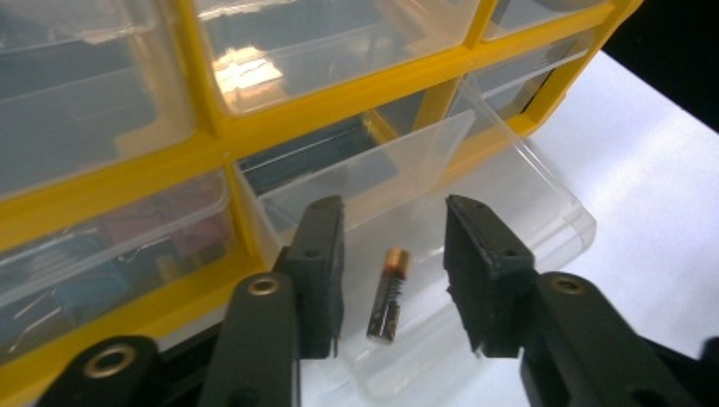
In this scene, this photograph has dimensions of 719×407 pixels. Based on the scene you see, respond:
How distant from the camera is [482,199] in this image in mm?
278

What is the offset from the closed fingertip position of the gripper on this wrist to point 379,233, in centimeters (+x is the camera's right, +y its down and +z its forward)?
(0.3, 1.2, 13.5)

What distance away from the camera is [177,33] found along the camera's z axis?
3.70 inches

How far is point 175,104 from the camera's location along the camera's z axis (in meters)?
0.11

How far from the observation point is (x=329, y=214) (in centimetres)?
9.6

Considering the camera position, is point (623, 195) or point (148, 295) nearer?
point (148, 295)

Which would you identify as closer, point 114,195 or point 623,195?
point 114,195

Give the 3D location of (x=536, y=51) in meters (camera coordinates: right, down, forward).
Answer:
(0.099, -0.085, 0.204)

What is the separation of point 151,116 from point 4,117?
0.03 m

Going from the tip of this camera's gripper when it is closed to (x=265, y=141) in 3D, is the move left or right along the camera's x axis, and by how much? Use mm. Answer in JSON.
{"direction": "left", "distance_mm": 44}

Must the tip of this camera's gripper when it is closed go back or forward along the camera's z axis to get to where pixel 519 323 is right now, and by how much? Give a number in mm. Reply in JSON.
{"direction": "back", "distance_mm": 37}

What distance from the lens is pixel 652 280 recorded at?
261mm

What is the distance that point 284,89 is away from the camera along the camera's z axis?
0.13 meters

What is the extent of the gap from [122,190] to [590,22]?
0.26 metres

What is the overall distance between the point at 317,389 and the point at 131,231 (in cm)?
12.6

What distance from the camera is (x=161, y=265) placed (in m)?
0.17

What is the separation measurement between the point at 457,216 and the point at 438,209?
0.567 feet

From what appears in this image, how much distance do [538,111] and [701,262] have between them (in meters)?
0.17

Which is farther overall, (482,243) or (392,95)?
(392,95)

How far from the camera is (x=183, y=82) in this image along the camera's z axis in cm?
10.6

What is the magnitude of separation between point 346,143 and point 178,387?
0.721 feet

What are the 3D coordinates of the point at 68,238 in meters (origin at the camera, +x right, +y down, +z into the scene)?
(-0.092, 0.011, 0.115)

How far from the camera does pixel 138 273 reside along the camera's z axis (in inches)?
6.68

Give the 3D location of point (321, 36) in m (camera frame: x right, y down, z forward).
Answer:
(-0.014, -0.061, 0.133)

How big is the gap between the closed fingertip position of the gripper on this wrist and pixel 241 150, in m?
0.06

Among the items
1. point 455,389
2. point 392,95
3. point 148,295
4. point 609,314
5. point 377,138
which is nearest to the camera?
point 609,314

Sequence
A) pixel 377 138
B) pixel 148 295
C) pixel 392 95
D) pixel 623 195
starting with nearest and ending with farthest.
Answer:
pixel 392 95, pixel 148 295, pixel 377 138, pixel 623 195
